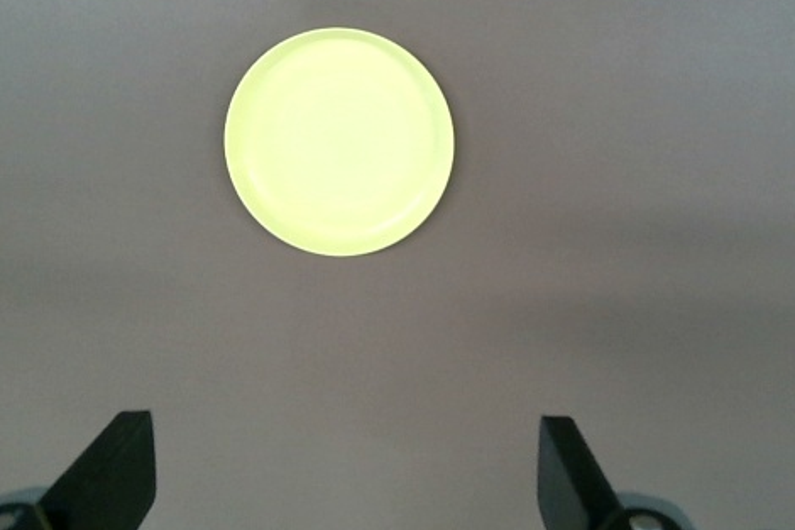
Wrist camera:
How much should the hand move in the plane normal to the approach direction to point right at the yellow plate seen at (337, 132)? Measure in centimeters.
3.4 centimeters left, then 6.6 centimeters up.
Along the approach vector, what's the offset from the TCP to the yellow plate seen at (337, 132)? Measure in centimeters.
Around 38.2 centimeters.
